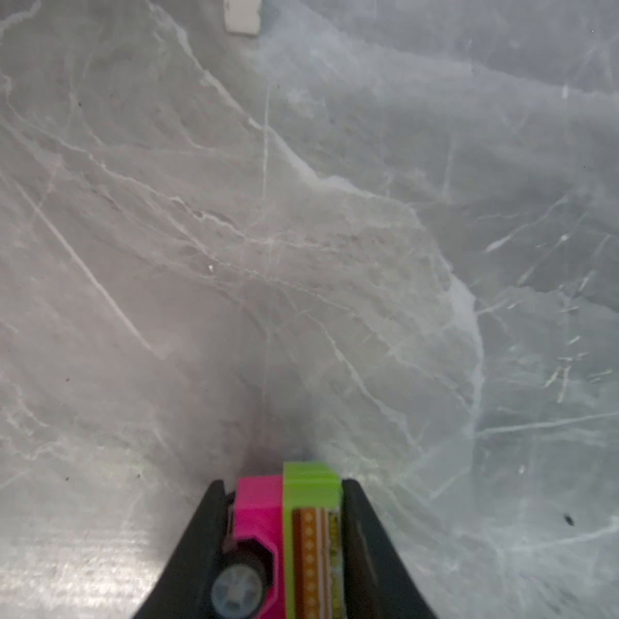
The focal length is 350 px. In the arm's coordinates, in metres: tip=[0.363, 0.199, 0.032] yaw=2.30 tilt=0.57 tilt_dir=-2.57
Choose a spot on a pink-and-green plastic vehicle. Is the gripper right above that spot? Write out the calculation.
Pink-and-green plastic vehicle: at (273, 522)
Going straight down, the gripper lands at: (280, 497)
Offset right in the picture ≈ -0.003 m
Offset up in the picture ≈ 0.000 m
Picture right, in the arm's axes = (cos(yaw), sin(yaw)) = (cos(2.30), sin(2.30)) = (-0.666, 0.746)
Picture up, in the arm's axes = (-sin(yaw), cos(yaw)) = (-0.746, -0.666)
Move = offset right × picture right + offset up × picture up = -0.003 × (-0.666, 0.746) + 0.000 × (-0.746, -0.666) = (0.002, -0.002) m
Goal = tip + move = (0.363, 0.199) + (0.002, -0.002) = (0.365, 0.197) m
Distance to move = √(0.002² + (-0.002)²) = 0.003 m
Lined up (within 0.02 m)? 0.003 < 0.02, so yes
